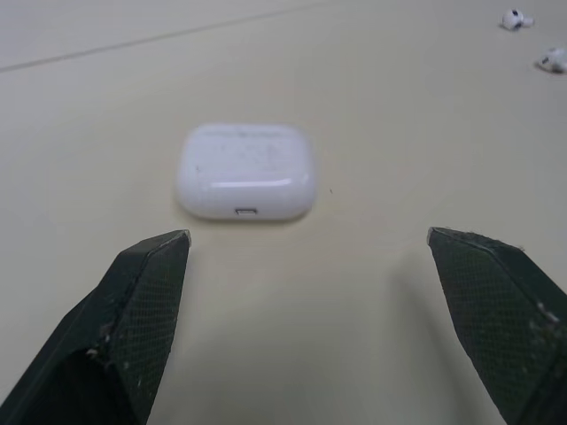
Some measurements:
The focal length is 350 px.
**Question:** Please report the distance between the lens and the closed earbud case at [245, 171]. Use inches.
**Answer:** 4.9

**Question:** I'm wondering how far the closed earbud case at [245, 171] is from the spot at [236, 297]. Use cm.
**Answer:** 4.4

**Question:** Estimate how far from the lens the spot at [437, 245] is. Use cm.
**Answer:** 9.6

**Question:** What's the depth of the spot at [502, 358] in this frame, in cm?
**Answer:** 6.7

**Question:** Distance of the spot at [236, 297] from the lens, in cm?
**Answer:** 11.4

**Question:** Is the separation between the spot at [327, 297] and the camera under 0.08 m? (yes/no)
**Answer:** no

